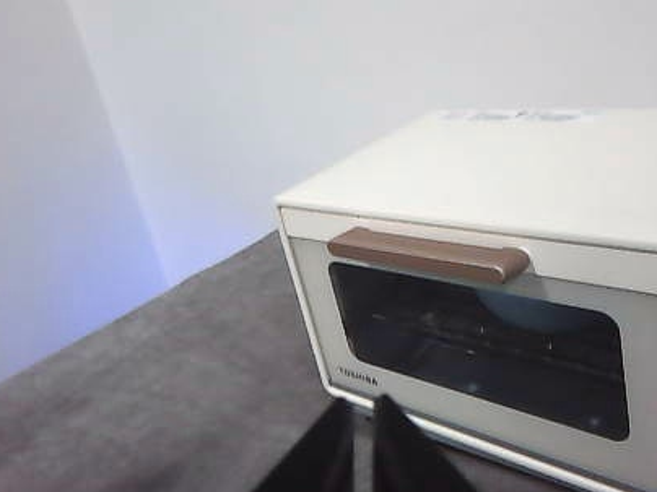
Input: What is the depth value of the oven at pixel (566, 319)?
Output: 16.1 in
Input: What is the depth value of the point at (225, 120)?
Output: 46.4 in
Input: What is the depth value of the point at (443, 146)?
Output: 22.0 in
